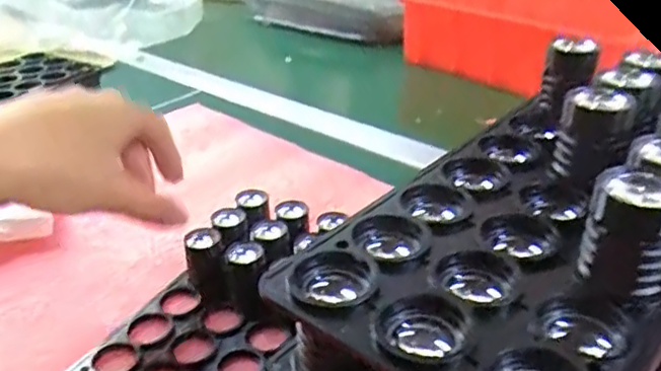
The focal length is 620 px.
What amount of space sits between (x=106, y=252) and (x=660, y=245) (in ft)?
1.146

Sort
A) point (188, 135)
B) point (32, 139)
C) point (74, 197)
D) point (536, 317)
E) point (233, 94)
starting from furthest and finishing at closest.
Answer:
point (233, 94), point (188, 135), point (74, 197), point (32, 139), point (536, 317)

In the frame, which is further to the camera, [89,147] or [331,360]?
[89,147]

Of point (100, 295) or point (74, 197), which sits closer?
point (74, 197)

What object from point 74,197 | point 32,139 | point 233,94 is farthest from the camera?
point 233,94

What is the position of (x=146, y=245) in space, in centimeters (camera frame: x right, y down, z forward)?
(-12.7, 4.2, 43.1)

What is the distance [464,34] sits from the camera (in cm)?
72.0

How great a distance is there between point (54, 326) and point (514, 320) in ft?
0.949

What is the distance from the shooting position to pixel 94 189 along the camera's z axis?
1.032 ft

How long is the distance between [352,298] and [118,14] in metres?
0.714

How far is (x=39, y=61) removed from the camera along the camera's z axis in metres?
0.574

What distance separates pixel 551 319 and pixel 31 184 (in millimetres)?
241

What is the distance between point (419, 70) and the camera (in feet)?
2.530

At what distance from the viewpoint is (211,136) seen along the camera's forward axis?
58.6cm

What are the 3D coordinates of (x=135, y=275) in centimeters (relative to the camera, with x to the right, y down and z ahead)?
(-12.7, 5.8, 40.4)

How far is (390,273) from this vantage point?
18.8cm

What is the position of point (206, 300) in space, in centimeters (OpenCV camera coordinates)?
(-7.6, 7.1, 38.2)

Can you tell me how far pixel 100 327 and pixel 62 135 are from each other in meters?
0.132

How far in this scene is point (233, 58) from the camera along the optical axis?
1.021 m

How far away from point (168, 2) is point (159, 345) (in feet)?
1.748

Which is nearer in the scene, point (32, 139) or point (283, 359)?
point (283, 359)

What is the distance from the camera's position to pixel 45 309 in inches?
14.78

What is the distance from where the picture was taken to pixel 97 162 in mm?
305
